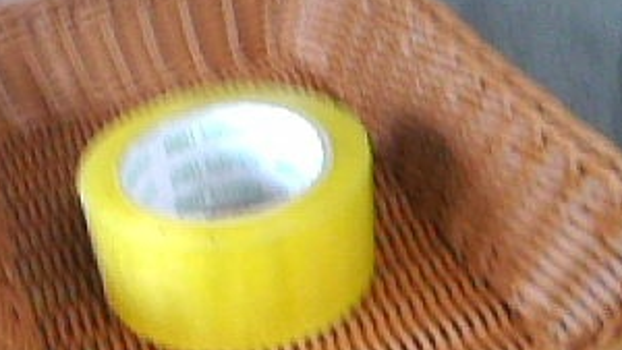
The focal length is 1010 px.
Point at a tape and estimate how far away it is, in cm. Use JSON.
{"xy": [227, 195], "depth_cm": 43.9}
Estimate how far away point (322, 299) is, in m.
0.365
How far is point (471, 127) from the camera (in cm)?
39.9
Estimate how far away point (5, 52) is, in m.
0.516
